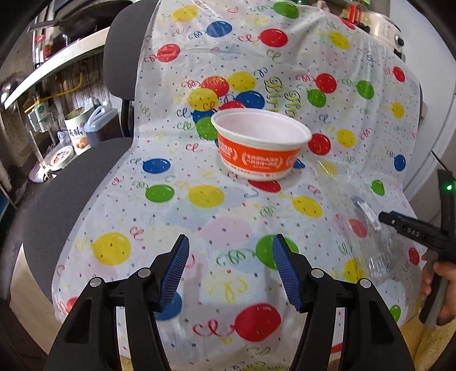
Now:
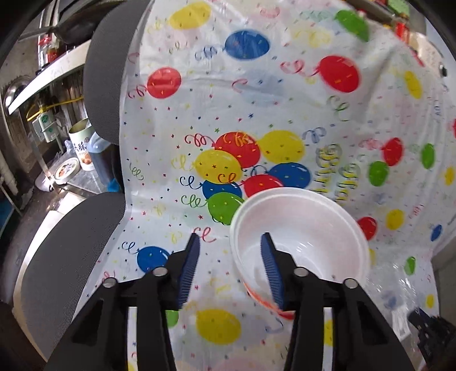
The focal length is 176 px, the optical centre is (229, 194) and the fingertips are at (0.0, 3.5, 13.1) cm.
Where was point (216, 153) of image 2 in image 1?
[201, 90]
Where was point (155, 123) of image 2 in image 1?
[161, 77]
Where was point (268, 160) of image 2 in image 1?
[234, 90]
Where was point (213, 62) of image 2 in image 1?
[199, 39]
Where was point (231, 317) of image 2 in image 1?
[216, 189]
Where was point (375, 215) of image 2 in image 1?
[325, 132]
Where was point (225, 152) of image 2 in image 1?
[207, 89]
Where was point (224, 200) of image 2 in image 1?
[207, 123]
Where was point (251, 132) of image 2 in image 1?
[223, 75]
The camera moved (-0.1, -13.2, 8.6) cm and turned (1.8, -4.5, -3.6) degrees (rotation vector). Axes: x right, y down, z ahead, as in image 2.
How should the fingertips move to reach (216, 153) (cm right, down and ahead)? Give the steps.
Same point in image 1: (201, 90)
Lens distortion: too large to triangulate
Estimated depth ≈ 19.1 cm
Right of the camera ≈ -1.4 cm
Down from the camera ≈ -4.6 cm
From the fingertips = (right, down, depth) − fingertips = (-1.4, -4.6, 19.1) − (0.0, 3.5, 13.1) = (-1.4, -8.1, 6.0) cm
Between the fingers? no
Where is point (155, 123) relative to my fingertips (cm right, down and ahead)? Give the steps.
Same point in image 1: (161, 77)
Lens distortion: too large to triangulate
Estimated depth ≈ 18.7 cm
Right of the camera ≈ -9.0 cm
Down from the camera ≈ -8.6 cm
From the fingertips = (right, down, depth) − fingertips = (-9.0, -8.6, 18.7) − (0.0, 3.5, 13.1) = (-9.0, -12.1, 5.6) cm
Between the fingers? no
